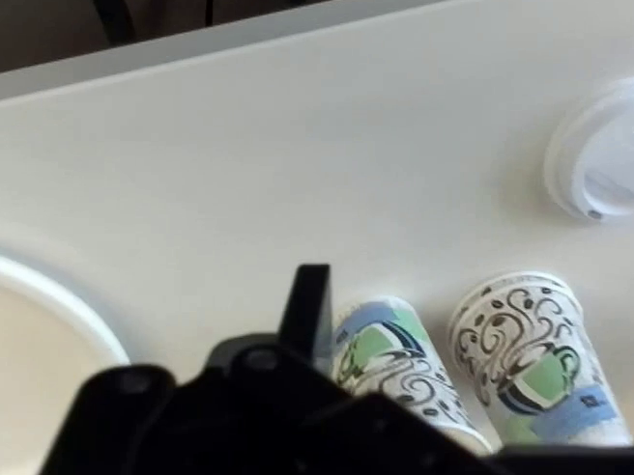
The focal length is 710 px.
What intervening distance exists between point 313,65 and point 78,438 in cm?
26.5

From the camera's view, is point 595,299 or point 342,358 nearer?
point 342,358

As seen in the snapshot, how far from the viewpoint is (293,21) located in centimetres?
33.9

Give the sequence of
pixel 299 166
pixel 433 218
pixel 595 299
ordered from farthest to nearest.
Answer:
pixel 595 299 > pixel 433 218 > pixel 299 166

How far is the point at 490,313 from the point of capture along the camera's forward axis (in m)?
0.421

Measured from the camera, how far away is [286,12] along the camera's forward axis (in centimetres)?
34.6

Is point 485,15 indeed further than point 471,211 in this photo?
No

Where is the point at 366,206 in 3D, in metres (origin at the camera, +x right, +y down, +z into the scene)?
(0.028, -0.017, 0.390)

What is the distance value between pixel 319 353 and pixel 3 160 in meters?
0.271

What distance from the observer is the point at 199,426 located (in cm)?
11.4

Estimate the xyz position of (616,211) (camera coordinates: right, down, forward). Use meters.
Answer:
(0.176, -0.015, 0.403)

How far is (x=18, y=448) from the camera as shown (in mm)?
462

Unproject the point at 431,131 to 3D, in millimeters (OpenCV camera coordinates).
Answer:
(60, -56, 367)

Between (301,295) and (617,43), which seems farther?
(617,43)

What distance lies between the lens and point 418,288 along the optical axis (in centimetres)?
43.0

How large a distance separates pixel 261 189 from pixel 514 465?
11.69 inches

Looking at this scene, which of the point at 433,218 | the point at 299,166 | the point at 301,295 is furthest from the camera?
the point at 433,218

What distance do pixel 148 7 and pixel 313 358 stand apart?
40.4 centimetres

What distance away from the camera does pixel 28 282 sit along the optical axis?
37.2 cm

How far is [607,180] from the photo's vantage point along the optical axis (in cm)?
39.2

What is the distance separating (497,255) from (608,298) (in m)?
0.094

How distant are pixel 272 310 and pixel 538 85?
7.84 inches

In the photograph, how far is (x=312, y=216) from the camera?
15.38 inches
